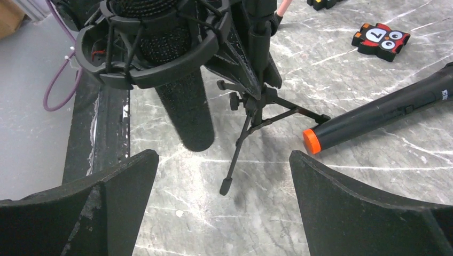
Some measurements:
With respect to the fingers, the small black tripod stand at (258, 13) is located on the right.
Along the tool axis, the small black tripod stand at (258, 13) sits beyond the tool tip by 11 centimetres.
